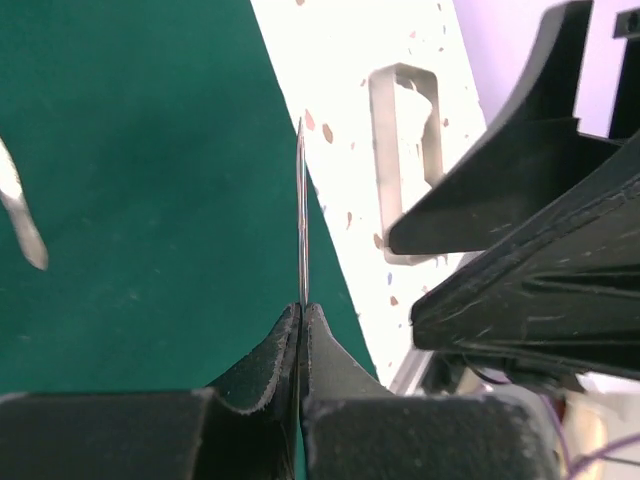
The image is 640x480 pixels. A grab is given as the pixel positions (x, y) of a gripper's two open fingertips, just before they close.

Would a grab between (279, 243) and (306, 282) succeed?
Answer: Yes

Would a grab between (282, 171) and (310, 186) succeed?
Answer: Yes

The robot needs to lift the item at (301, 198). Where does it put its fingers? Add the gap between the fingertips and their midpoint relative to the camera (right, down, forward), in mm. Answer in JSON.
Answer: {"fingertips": [[272, 182], [320, 202]], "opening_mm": 52, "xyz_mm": [-23, -40, 313]}

